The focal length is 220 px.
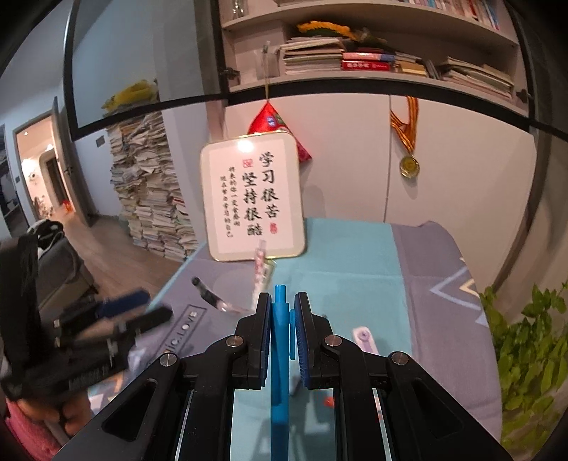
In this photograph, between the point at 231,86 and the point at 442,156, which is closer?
the point at 442,156

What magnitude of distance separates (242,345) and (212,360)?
0.046 feet

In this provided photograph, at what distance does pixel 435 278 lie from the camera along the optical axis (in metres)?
0.319

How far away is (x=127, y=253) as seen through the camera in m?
1.488

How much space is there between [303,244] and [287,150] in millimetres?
182

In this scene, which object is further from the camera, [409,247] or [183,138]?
[183,138]

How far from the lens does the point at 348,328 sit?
0.913 feet

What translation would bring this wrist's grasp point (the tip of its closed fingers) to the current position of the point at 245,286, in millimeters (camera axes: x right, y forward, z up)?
(-64, 242, -40)

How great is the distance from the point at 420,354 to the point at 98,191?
10.598 feet

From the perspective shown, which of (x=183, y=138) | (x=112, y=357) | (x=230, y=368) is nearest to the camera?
(x=230, y=368)

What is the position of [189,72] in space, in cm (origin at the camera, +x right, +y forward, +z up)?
(-30.3, 50.3, 55.2)

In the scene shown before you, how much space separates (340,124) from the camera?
1.736 ft

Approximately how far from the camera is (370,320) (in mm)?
283

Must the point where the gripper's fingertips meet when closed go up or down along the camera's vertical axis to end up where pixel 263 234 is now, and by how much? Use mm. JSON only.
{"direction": "up", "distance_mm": 51}

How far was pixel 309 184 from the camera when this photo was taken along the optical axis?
0.675 m

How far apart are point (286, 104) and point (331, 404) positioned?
0.683 m

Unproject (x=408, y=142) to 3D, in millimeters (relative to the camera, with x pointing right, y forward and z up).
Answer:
(335, 465, 265)

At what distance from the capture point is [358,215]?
0.669 m

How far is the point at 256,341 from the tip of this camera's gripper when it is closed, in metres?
0.050

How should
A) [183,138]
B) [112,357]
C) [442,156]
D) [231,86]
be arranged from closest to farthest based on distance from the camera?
[112,357], [442,156], [231,86], [183,138]

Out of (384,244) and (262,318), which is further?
(384,244)

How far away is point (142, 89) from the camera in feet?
3.021

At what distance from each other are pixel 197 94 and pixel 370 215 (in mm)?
682

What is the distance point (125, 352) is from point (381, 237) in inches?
18.53

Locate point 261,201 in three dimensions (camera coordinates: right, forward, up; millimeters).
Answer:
(-39, 404, 75)

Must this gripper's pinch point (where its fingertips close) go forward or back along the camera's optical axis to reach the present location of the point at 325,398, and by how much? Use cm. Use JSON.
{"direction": "forward", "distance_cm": 7.2}

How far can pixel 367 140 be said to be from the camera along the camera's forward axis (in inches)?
20.82
